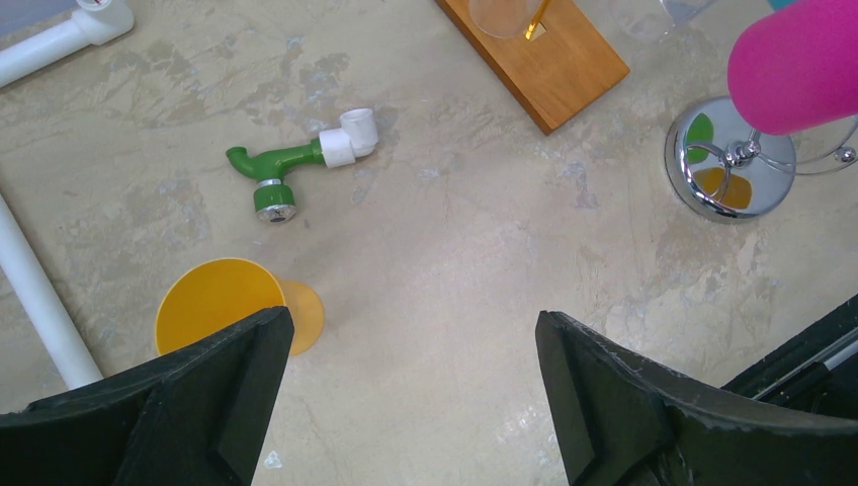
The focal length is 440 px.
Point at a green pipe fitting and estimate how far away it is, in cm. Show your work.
Pixel: (266, 167)
Opposite edges: (274, 150), (282, 221)
Size in pixels = sqrt((282 - 274)**2 + (221 - 150)**2) = 71 px
Physical size ~ 7.2 cm
Distance = focal length * physical size / size in pixels = 440 * 7.2 / 71 = 44.6 cm
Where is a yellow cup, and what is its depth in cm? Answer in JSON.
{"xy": [228, 289], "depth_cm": 31.4}
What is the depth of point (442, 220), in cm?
46.4
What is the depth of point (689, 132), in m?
0.481
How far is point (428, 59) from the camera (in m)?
0.489
